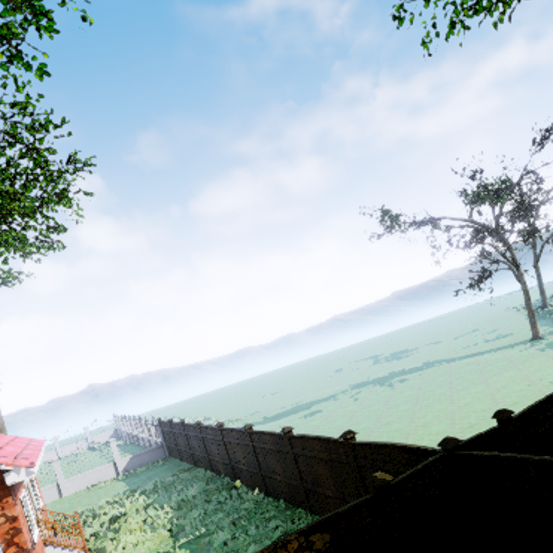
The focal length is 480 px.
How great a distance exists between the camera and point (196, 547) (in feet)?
42.7

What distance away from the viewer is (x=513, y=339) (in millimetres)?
36192

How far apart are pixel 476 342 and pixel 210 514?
34196 millimetres

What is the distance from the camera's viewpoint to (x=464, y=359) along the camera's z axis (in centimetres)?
3272

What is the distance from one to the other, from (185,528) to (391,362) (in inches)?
1393

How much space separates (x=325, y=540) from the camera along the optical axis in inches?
240

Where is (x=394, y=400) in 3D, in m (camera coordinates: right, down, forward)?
(6.67, 7.09, 25.52)

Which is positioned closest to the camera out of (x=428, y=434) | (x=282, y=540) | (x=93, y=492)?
(x=282, y=540)

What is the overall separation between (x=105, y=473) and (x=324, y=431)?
574 inches

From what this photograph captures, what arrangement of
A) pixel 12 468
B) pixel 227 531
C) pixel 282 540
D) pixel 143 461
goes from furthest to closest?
pixel 143 461 → pixel 227 531 → pixel 12 468 → pixel 282 540

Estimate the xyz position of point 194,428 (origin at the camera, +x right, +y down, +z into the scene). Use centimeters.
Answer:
(-385, 747, 2267)

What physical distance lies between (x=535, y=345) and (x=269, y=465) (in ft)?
74.9

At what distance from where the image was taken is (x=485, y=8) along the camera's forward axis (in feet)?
33.4

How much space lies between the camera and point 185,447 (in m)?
25.5

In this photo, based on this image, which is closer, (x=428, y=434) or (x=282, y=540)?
(x=282, y=540)

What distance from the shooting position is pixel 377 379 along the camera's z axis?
119ft

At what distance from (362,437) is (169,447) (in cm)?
1527

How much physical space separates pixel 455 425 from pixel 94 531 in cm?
1439

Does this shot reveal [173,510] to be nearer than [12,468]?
No

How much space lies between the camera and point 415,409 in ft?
71.2

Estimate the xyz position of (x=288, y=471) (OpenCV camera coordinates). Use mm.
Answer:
(378, 5891, 13563)

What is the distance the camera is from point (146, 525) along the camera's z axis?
15.8 metres

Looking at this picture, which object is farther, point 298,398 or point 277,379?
point 277,379
